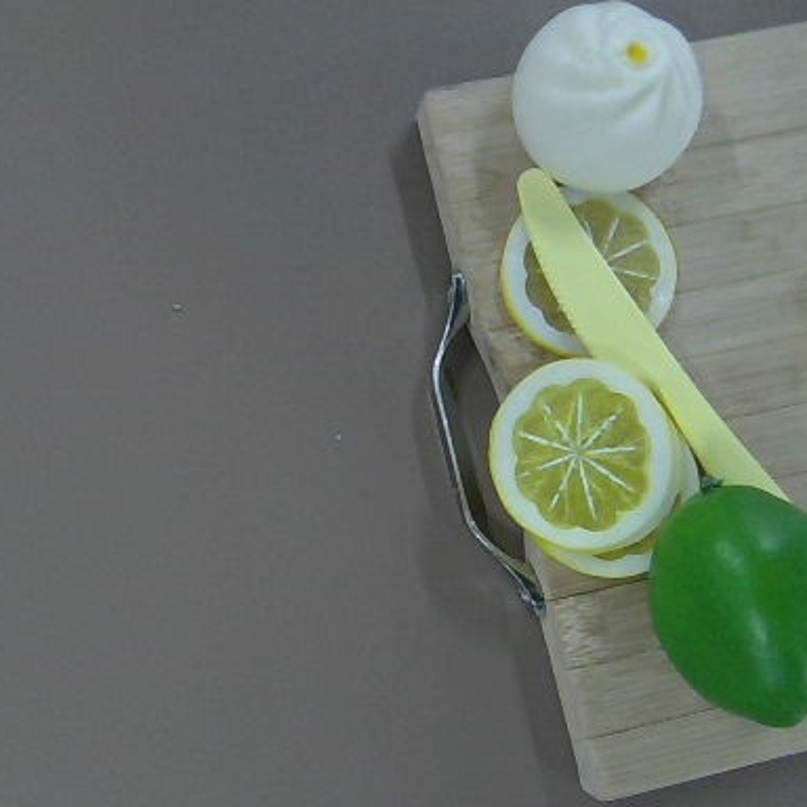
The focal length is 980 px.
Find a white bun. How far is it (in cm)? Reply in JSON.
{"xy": [608, 91], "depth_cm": 29.7}
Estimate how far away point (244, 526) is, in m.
0.329
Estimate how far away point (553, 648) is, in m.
0.322
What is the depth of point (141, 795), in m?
0.319
